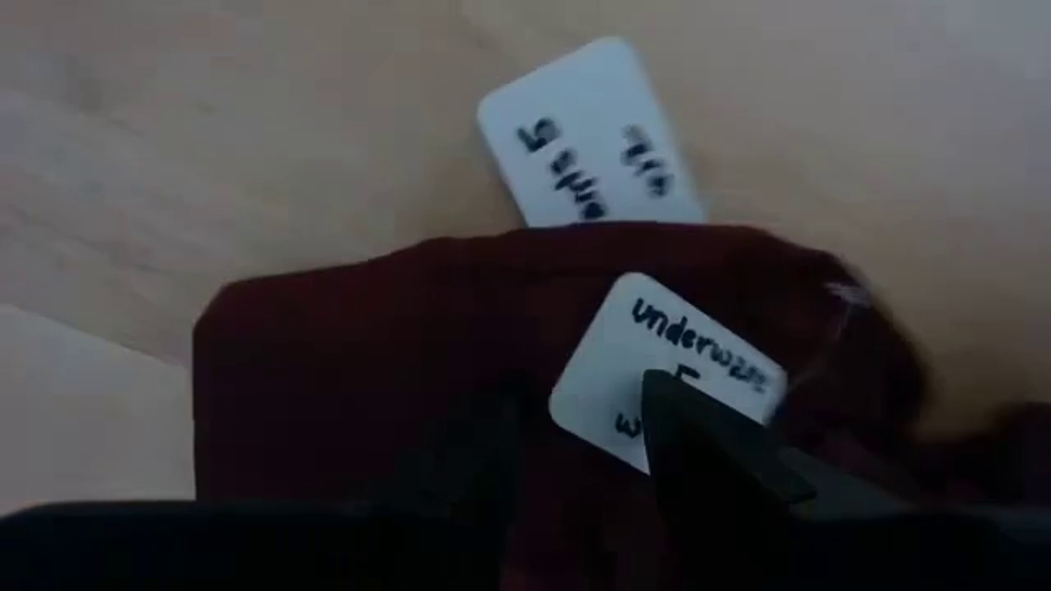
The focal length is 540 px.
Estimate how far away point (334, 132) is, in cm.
10.9
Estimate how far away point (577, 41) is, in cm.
11.1
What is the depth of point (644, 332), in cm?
11.3
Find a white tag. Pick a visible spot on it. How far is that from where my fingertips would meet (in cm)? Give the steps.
Where the fingertips would meet: at (582, 390), depth ≈ 10.9 cm
White tag: at (575, 123), depth ≈ 11.3 cm
Ahead = object depth - fingertip depth = 11.3 - 10.9 = 0.4 cm
Right of the fingertips ≈ -0.1 cm
Down from the fingertips ≈ -5.5 cm
Distance = sqrt(ahead^2 + right^2 + down^2) = sqrt(0.4^2 + (-0.1)^2 + (-5.5)^2) = 5.5 cm
